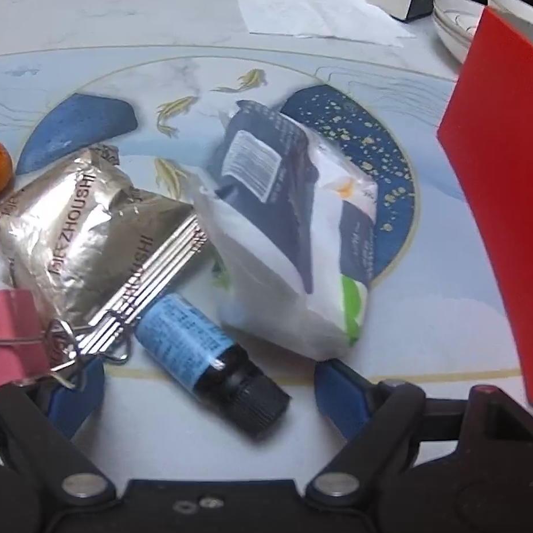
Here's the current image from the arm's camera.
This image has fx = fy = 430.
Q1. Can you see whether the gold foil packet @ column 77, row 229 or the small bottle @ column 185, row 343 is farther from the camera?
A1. The gold foil packet.

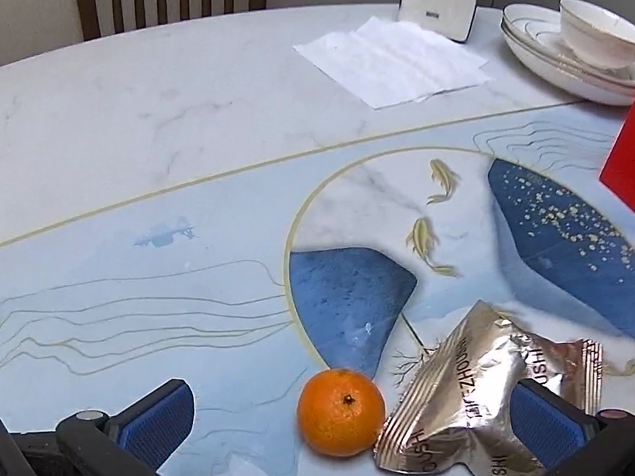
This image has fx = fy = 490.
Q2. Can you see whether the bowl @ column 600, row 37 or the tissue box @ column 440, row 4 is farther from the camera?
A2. The tissue box.

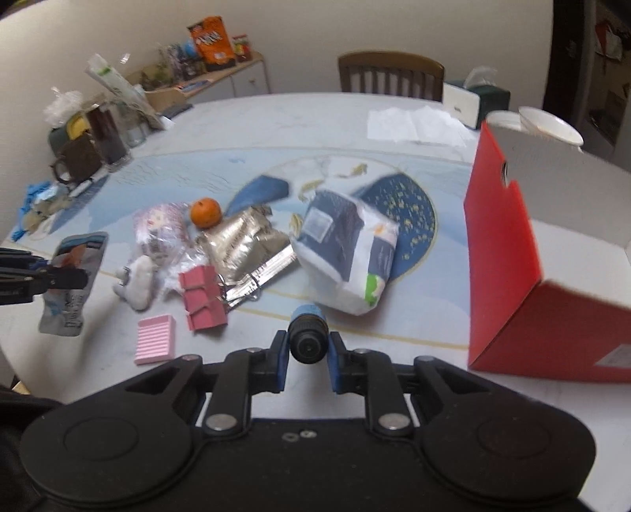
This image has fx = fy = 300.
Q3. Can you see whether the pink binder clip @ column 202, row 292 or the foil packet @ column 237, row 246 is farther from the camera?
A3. The foil packet.

